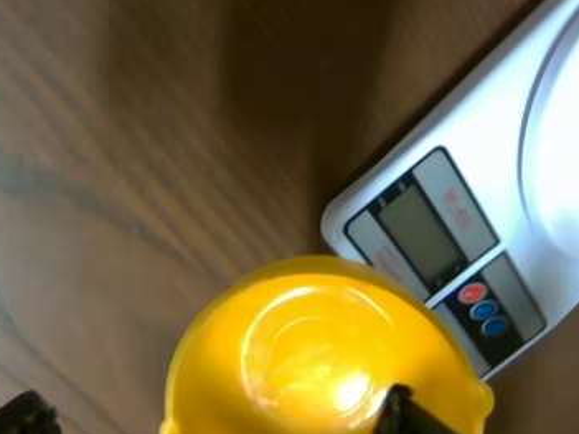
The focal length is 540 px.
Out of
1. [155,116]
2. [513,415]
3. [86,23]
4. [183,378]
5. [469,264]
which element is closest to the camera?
[183,378]

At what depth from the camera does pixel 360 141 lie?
0.796 ft

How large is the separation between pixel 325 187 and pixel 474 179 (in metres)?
0.065

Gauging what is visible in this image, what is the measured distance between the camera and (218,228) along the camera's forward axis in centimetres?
22.5

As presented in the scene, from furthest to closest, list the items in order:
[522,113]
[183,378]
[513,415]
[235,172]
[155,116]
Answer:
1. [513,415]
2. [522,113]
3. [235,172]
4. [155,116]
5. [183,378]

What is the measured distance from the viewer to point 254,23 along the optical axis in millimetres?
205

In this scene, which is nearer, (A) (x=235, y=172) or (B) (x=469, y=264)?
(A) (x=235, y=172)

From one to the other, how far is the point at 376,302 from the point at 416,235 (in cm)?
14.6

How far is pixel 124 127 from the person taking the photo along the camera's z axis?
0.194m

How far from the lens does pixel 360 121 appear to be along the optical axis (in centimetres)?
24.0

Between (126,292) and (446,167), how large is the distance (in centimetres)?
14.6

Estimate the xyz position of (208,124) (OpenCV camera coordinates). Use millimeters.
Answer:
(-32, -36, 209)

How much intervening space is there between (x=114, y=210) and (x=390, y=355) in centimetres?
13.0

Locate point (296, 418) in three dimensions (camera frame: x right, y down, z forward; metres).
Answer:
(0.001, 0.046, 0.122)

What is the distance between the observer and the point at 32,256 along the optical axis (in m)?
0.192

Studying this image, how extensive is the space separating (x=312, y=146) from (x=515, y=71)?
0.090m

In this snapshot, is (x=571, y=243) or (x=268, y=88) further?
(x=571, y=243)

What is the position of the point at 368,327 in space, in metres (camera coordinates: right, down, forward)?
(0.016, 0.023, 0.111)

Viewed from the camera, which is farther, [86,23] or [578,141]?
[578,141]

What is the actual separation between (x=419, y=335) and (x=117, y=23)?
145 millimetres

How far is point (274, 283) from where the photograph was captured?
0.108 metres

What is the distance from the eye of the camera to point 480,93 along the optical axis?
0.775 ft

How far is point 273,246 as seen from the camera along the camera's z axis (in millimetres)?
240
